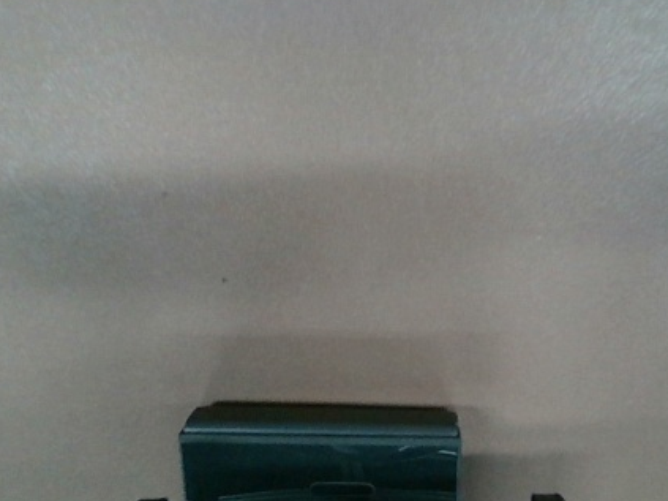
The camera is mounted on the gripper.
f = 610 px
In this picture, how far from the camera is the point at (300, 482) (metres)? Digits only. 0.150
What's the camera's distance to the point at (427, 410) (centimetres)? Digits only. 16.2
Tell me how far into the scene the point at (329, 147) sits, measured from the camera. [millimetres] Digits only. 154
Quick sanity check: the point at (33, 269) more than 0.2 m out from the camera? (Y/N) N
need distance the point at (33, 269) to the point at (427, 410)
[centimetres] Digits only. 11.1
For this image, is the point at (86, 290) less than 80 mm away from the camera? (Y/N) N
